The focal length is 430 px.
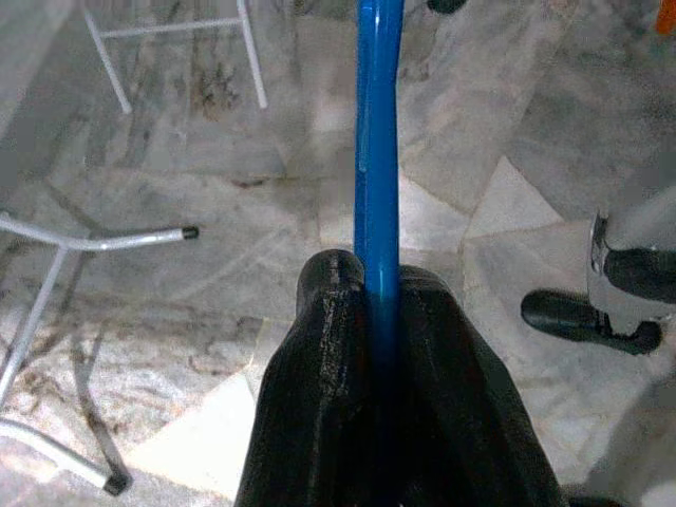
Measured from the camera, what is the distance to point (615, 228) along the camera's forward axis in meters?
0.368

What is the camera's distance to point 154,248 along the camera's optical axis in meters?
0.911

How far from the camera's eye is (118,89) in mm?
1059

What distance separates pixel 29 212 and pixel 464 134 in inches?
40.72

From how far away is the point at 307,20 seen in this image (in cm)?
105.6

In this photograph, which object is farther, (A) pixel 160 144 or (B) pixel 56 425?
(A) pixel 160 144

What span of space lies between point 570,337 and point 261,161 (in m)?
0.674

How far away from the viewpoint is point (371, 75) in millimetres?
90

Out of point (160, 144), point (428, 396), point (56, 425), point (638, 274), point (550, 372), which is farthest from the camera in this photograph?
point (160, 144)

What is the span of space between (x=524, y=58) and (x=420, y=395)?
981mm

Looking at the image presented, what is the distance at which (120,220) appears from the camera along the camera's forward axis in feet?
3.159

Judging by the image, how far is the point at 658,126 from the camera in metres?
0.762

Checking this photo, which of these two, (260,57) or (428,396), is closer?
(428,396)

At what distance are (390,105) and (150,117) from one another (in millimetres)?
1134

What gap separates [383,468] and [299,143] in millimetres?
902

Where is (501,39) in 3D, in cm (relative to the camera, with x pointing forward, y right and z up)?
(90.1, 33.2, 45.1)

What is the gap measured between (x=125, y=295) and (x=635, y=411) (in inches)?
36.17

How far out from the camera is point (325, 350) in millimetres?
63

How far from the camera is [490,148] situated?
0.822 m

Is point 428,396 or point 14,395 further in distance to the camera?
point 14,395

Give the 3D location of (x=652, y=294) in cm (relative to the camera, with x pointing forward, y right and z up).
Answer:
(37.4, 26.9, -3.5)

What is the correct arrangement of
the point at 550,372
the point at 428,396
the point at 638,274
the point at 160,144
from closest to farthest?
the point at 428,396 < the point at 638,274 < the point at 550,372 < the point at 160,144

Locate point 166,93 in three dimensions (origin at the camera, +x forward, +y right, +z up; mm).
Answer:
(1085, -447, 406)
